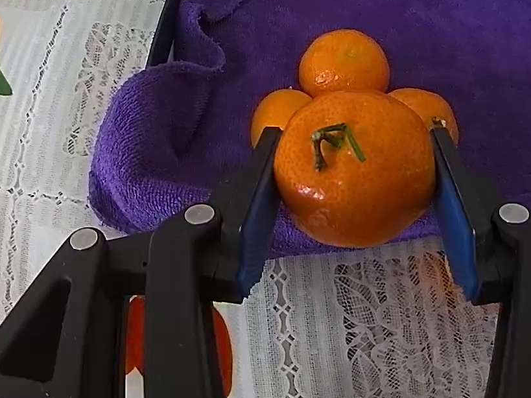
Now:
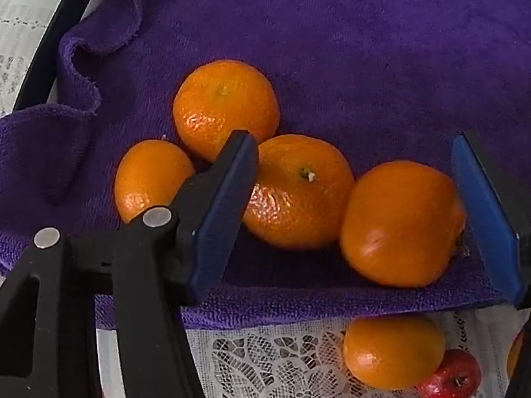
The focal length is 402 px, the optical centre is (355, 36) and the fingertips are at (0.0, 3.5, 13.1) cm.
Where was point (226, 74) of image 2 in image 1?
[353, 40]
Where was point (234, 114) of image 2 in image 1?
[361, 72]
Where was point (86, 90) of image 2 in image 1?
[212, 50]
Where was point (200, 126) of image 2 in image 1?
[331, 81]
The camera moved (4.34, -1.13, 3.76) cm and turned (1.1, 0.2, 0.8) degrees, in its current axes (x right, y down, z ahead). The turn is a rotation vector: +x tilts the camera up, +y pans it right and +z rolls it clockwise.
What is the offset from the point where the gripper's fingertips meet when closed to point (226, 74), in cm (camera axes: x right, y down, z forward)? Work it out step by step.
In image 1: (353, 40)
Lens distortion: small
Corrected for the turn = (353, 40) rotated by (-1.1, -0.2, -0.8) degrees = (352, 48)
Parallax in x = 352 − 226 = 126 px
Pixels from centre = 352 − 355 = -3 px
Depth = (focal length × move right − pixels from centre × move ahead) ÷ parallax = (402 × 4.34 − (-3) × 3.76) ÷ 126 = (1744.68 − (-11.28)) ÷ 126 = 1755.96 ÷ 126 = 13.9 cm
Right of the camera ≈ -4.7 cm
Down from the camera ≈ 1.3 cm
Offset = (right, down, depth) − fingertips = (-4.7, 1.3, 13.9) − (0.0, 3.5, 13.1) = (-4.7, -2.2, 0.8) cm
Between the fingers? maybe
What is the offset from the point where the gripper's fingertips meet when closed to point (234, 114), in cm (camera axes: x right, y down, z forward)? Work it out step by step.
In image 1: (361, 72)
Lens distortion: small
Corrected for the turn = (361, 72) rotated by (-1.1, -0.2, -0.8) degrees = (360, 80)
Parallax in x = 360 − 234 = 126 px
Pixels from centre = 360 − 355 = 5 px
Depth = (focal length × move right − pixels from centre × move ahead) ÷ parallax = (402 × 4.34 − 5 × 3.76) ÷ 126 = (1744.68 − 18.8) ÷ 126 = 1725.88 ÷ 126 = 13.7 cm
Right of the camera ≈ -4.3 cm
Down from the camera ≈ 2.8 cm
Offset = (right, down, depth) − fingertips = (-4.3, 2.8, 13.7) − (0.0, 3.5, 13.1) = (-4.3, -0.7, 0.6) cm
Between the fingers? maybe
